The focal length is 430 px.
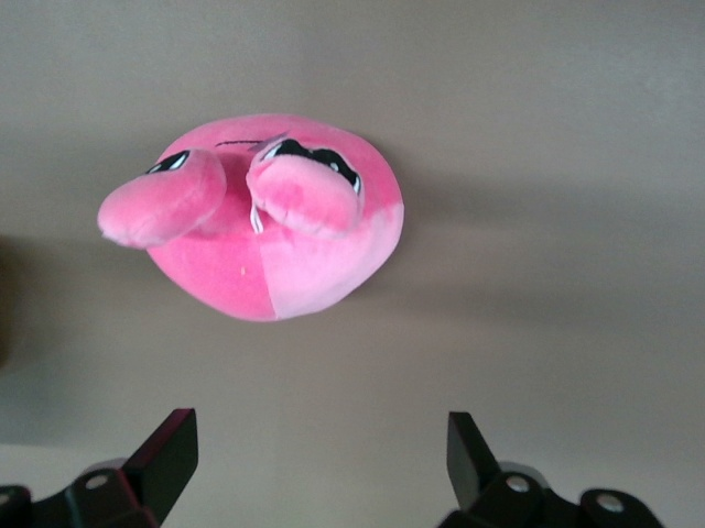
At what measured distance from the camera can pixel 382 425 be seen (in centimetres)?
46.1

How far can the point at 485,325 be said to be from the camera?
1.357ft

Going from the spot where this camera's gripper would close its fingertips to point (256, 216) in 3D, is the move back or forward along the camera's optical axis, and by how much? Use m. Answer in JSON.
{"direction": "forward", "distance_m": 0.053}

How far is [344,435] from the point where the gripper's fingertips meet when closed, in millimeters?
328

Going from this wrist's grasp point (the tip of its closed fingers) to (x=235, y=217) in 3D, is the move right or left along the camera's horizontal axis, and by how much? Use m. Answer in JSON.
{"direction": "left", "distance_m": 0.051}

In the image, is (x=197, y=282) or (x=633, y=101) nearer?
(x=197, y=282)

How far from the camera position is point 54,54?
0.339 meters

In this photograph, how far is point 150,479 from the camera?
116 millimetres

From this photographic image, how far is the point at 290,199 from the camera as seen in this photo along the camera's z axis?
18.1 cm

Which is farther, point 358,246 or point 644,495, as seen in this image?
point 644,495

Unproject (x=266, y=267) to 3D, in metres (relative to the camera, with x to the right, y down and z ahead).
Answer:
(-0.050, 0.001, 0.240)

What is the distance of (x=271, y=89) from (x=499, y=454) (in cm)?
43.9

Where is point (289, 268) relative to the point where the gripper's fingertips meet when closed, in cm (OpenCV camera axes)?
(-2.7, -5.8, 8.1)

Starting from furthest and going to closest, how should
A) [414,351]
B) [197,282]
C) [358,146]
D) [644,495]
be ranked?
1. [644,495]
2. [414,351]
3. [358,146]
4. [197,282]

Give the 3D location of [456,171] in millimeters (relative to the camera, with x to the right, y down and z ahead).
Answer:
(86, -81, 362)

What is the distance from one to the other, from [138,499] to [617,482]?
21.40 inches

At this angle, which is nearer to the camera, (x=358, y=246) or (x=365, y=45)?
(x=358, y=246)

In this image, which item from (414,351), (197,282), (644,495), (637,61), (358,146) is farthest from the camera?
(644,495)

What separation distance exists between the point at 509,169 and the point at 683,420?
1.110 feet

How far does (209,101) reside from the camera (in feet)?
1.142

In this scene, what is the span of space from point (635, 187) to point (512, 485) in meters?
0.350

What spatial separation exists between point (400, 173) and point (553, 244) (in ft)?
0.504

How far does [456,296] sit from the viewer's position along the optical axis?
15.90 inches

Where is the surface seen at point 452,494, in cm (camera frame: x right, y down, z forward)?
(11.3, 26.7, 49.3)

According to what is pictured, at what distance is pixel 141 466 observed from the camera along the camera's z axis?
0.113 meters

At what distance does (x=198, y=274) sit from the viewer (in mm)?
248

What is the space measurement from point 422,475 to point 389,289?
0.776 feet
